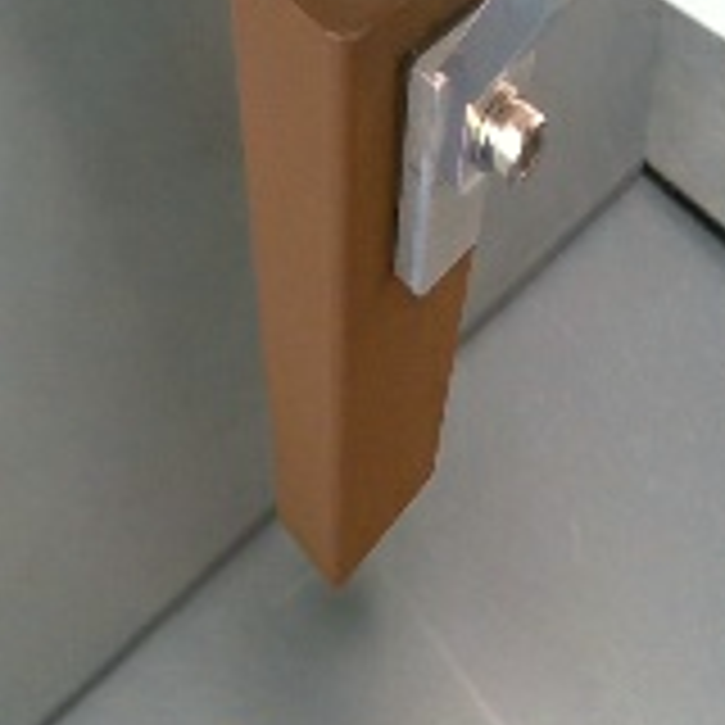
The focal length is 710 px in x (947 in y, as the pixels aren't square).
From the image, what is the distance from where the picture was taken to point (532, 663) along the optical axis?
29.7 cm

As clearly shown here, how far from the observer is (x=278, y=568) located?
0.311m

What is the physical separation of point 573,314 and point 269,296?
0.255m

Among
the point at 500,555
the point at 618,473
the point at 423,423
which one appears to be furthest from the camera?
the point at 618,473

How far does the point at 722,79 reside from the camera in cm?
40.6

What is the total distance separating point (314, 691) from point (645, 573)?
15.1 cm

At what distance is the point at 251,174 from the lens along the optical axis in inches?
5.86

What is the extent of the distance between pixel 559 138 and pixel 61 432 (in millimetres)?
277

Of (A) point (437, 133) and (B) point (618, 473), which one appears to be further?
(B) point (618, 473)

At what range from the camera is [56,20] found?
0.257m

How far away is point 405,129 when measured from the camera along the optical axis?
13.0cm

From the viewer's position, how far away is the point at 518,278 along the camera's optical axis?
1.269ft

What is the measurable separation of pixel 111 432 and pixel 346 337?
0.157 meters

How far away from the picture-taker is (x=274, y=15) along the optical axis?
0.119 meters

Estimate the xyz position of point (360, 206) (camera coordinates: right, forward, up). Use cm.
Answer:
(-0.1, 13.3, 2.2)

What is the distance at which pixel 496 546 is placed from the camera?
32.1 cm

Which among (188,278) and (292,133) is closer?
(292,133)

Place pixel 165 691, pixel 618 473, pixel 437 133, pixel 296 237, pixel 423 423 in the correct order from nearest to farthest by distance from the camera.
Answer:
pixel 437 133 → pixel 296 237 → pixel 423 423 → pixel 165 691 → pixel 618 473

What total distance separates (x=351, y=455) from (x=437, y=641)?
5.36 inches

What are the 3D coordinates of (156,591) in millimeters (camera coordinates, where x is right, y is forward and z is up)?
(-85, 289, -70)

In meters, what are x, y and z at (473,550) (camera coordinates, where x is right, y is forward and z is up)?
(0.049, 0.319, -0.063)

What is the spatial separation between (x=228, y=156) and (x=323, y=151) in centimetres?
18.0

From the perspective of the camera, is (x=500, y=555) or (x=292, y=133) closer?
(x=292, y=133)
